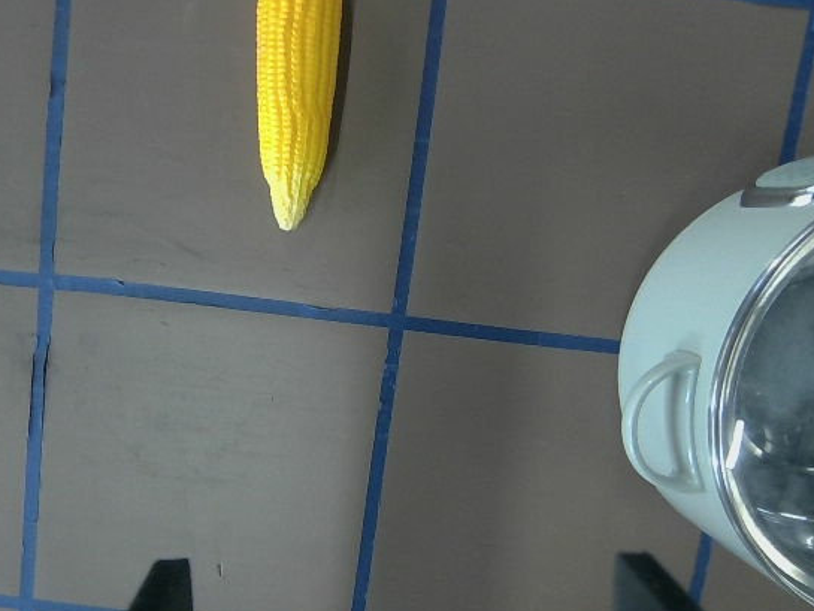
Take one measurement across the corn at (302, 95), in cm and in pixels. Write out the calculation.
True size ≈ 4.7 cm
Edge pixels: (257, 94), (334, 97)
Apparent size = √((334 − 257)² + (97 − 94)²) = 77 px
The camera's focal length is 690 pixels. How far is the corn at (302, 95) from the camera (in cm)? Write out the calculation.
Depth = focal length × true size ÷ apparent size = 690 × 4.7 ÷ 77 = 42.1 cm
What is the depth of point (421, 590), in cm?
49.7
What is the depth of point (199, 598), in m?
0.499
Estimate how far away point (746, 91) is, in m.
0.449
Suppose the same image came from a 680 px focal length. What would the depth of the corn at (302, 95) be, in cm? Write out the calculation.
Depth = focal length × true size ÷ apparent size = 680 × 4.7 ÷ 77 = 41.5 cm
